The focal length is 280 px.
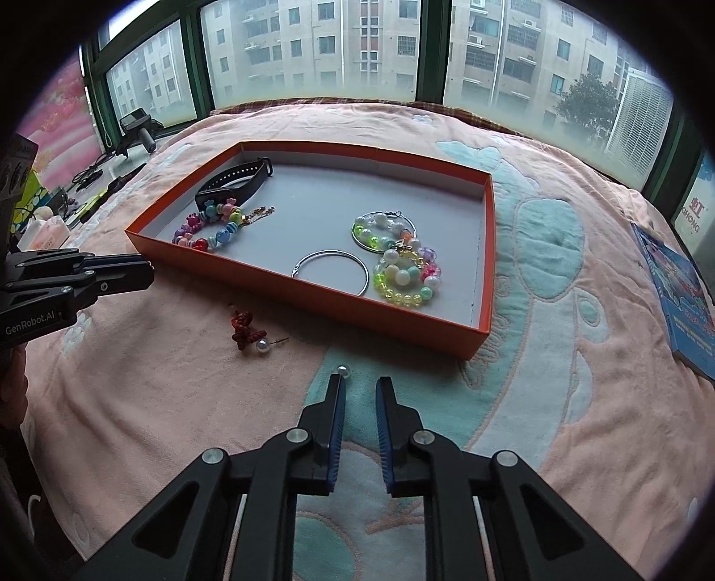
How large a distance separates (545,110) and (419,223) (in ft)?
1.657

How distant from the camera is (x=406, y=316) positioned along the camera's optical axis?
0.126 metres

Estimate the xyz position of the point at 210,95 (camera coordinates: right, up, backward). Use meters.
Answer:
(-0.415, 0.598, -0.508)

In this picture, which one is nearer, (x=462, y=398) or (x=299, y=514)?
(x=299, y=514)

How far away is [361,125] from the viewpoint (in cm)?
37.7

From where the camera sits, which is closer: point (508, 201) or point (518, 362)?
point (518, 362)

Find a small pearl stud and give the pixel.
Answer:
(342,369)

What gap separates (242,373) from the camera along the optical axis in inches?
5.33

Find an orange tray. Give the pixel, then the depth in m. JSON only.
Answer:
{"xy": [285, 286], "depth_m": 0.142}

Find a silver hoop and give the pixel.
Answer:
(333, 270)

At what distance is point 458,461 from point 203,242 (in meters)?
0.217

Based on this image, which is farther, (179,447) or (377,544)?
(179,447)

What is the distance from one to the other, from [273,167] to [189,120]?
0.685m

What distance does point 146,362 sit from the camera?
0.135 metres

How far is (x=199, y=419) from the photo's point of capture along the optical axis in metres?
0.118

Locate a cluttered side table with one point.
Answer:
[67,201]

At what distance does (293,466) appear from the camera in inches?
2.69

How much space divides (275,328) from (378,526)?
0.385 ft

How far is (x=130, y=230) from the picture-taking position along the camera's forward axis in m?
0.183

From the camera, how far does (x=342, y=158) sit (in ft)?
0.863

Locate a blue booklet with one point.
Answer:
(679, 290)

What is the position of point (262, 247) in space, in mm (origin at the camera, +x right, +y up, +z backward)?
(-72, 46, -194)
